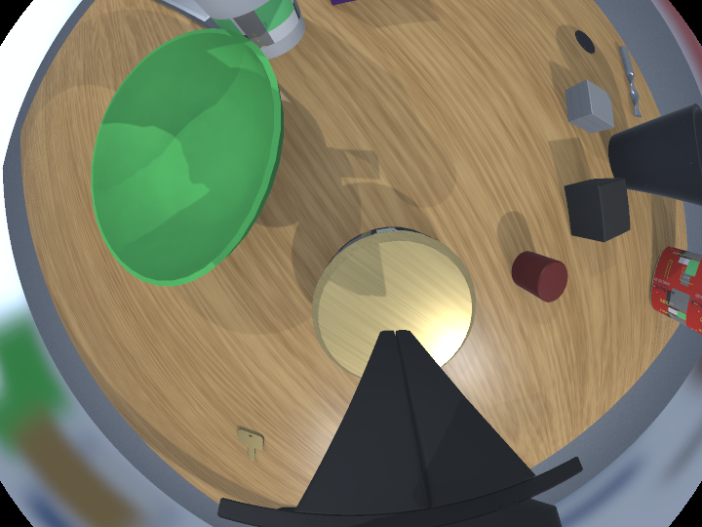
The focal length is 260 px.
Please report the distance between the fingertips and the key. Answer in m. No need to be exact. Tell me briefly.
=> Roughly 0.20m.
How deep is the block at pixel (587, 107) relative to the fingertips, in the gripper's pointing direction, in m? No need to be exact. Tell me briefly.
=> Around 0.06m to go.
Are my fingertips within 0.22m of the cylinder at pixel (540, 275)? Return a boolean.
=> true
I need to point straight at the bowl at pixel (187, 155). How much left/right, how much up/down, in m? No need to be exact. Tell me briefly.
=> The offset is 0.13m left and 0.07m up.
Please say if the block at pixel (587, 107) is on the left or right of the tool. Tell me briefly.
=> My answer: right.
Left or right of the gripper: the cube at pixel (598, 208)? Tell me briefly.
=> Confirmed: right.
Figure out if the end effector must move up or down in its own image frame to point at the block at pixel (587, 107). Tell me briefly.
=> Up in the wrist-cam view.
